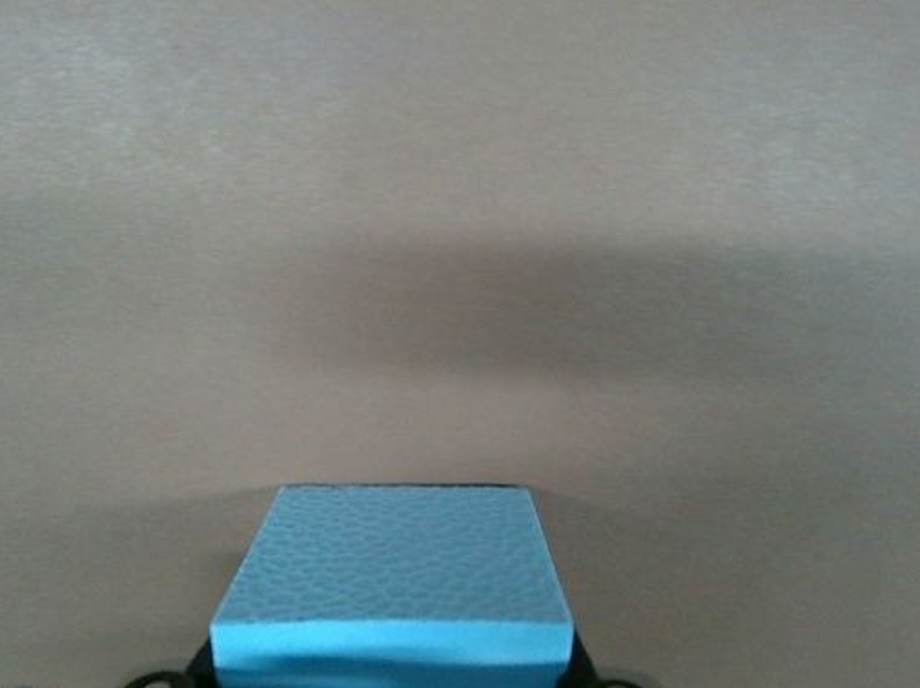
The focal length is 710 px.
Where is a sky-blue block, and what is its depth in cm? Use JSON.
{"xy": [394, 630], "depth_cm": 12.2}
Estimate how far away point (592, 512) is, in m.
0.182
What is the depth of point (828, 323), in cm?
17.4
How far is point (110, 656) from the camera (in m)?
0.183
